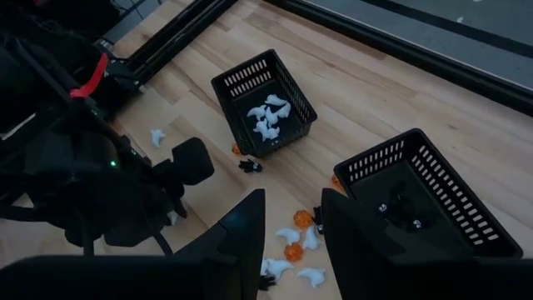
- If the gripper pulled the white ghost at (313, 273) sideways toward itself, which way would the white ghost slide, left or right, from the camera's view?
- Left
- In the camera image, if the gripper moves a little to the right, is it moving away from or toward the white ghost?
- Toward
